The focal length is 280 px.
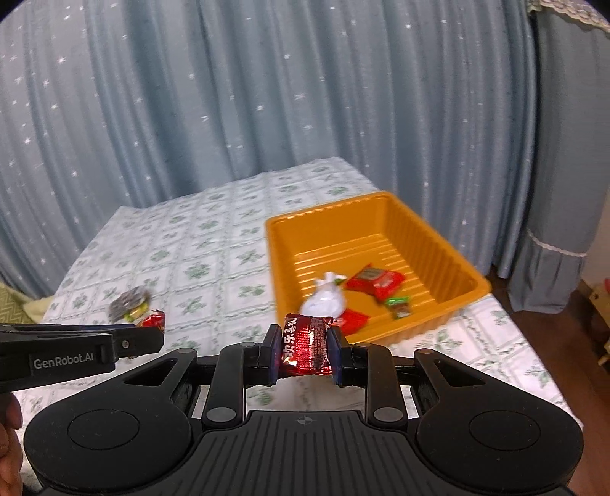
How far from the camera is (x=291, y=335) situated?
13.4 cm

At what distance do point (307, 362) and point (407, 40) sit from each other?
0.972 meters

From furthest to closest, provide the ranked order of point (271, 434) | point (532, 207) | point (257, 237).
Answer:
point (532, 207) → point (257, 237) → point (271, 434)

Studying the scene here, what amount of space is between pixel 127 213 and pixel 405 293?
87.3 centimetres

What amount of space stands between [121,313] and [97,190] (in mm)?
675

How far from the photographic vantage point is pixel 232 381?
72 mm

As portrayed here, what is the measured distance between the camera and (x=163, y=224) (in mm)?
688

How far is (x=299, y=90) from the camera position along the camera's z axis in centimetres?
74.1

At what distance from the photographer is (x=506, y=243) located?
1163mm

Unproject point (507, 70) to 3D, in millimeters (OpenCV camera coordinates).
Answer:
(805, -764, 709)

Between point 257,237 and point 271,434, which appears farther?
point 257,237

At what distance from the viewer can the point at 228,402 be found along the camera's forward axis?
62 mm

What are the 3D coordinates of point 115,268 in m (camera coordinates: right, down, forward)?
(-0.423, 0.008, 0.545)

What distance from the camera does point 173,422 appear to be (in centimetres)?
5.1

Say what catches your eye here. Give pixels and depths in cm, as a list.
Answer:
- small green-ended sweet (398, 306): 32.1 cm
- white pouch (324, 299): 32.5 cm
- red wrapper (375, 280): 33.7 cm
- dark red packet (307, 345): 13.0 cm

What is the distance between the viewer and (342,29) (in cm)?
68.6

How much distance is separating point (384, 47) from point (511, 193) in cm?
85.3

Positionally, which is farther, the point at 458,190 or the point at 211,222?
the point at 458,190
